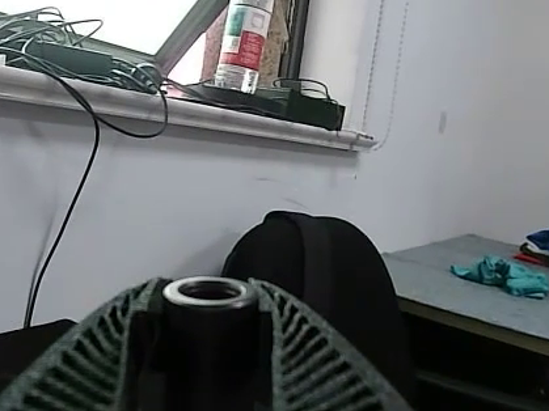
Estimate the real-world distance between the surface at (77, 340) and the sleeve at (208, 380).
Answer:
1.2 in
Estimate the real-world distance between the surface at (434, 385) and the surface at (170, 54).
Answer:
31.2 in
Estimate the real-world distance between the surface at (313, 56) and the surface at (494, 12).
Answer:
38.1 in
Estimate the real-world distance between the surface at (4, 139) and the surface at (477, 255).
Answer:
55.5 in
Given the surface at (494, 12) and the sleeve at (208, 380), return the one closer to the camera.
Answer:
the sleeve at (208, 380)
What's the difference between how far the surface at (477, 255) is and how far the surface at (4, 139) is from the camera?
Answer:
44.3 in
